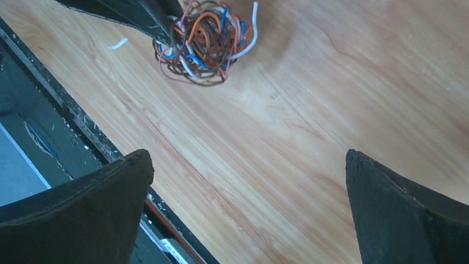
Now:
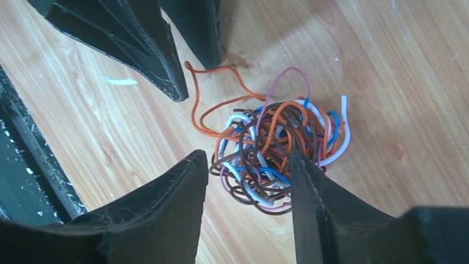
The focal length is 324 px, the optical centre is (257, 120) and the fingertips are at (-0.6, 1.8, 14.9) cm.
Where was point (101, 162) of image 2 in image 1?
[124, 112]
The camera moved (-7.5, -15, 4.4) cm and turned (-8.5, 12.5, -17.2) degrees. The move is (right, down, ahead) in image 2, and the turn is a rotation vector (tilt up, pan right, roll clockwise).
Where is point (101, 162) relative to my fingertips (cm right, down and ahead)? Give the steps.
Match in image 1: (124, 112)
Lens distortion: small
Without the rotation = (124, 112) rotated by (8.5, -12.5, 17.2) degrees = (46, 3)
Disparity in y = 3 - 162 = -159 px
Pixels from centre = 3 - 120 = -117 px
Depth = (focal length * move down - pixels from centre * move ahead) / disparity = (324 * (-15) - (-117) * 4.4) / (-159) = (-4860 - (-514.8)) / (-159) = -4345.2 / (-159) = 27.3 cm
Right of the camera = (x - centre x) * depth / focal length = (101 - 257) * 27.3 / 324 = -13.1 cm
Down from the camera = (y - centre y) * depth / focal length = (162 - 120) * 27.3 / 324 = 3.5 cm
Offset = (right, down, depth) - fingertips = (-13.1, 3.5, 27.3) - (-0.6, 1.8, 14.9) = (-12.5, 1.7, 12.4) cm
Would closing now pinch that exact spot? no
